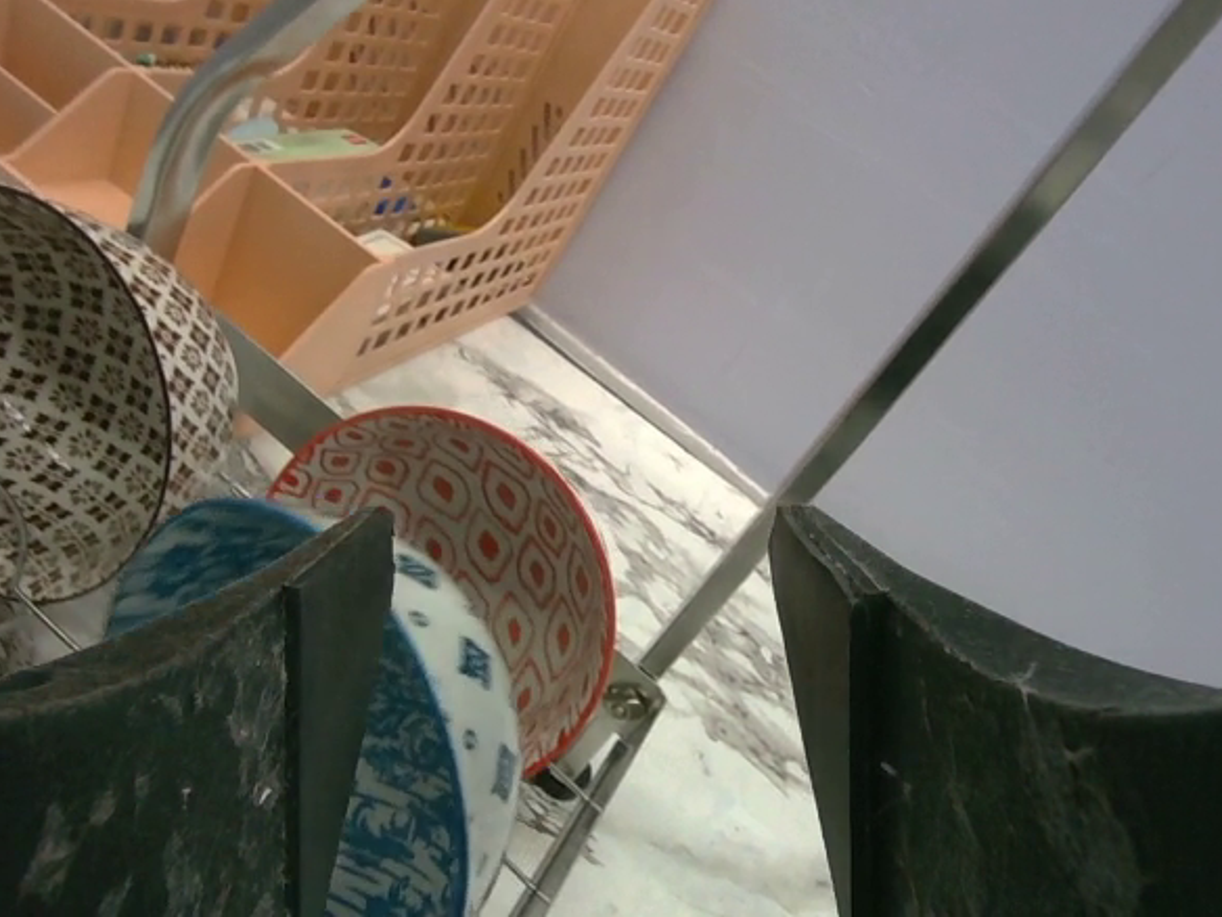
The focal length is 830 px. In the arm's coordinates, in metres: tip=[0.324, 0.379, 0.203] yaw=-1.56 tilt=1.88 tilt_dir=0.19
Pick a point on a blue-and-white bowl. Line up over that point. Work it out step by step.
Blue-and-white bowl: pixel (434, 800)
Where the gripper would land: (483, 669)
Offset right in the image: about 0.000 m
Offset up in the image: about -0.020 m
Image right, in the arm's axes = (cos(yaw), sin(yaw)) = (cos(-1.56), sin(-1.56)) = (0.011, -1.000)
Image up, in the arm's axes = (-sin(yaw), cos(yaw)) = (1.000, 0.011)
Move = offset right * image right + offset up * image up = 0.000 * (0.011, -1.000) + (-0.020) * (1.000, 0.011) = (-0.020, 0.000) m
Goal = tip + move = (0.324, 0.379) + (-0.020, 0.000) = (0.304, 0.379) m
Distance to move = sqrt((-0.020)^2 + 0.000^2) = 0.02000 m
Lined up already (within 0.02 m)? 0.02000 >= 0.02, so no
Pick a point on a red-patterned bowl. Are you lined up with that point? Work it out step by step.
Red-patterned bowl: pixel (476, 499)
Where the gripper would land: (483, 669)
Offset right in the image: about 0.001 m
Offset up in the image: about 0.111 m
Image right, in the arm's axes = (cos(yaw), sin(yaw)) = (cos(-1.56), sin(-1.56)) = (0.011, -1.000)
Image up, in the arm's axes = (-sin(yaw), cos(yaw)) = (1.000, 0.011)
Move = offset right * image right + offset up * image up = 0.001 * (0.011, -1.000) + 0.111 * (1.000, 0.011) = (0.111, 0.000) m
Goal = tip + move = (0.324, 0.379) + (0.111, 0.000) = (0.435, 0.379) m
Distance to move = sqrt(0.111^2 + 0.000^2) = 0.111 m
Lined up (within 0.02 m)? 0.111 >= 0.02, so no
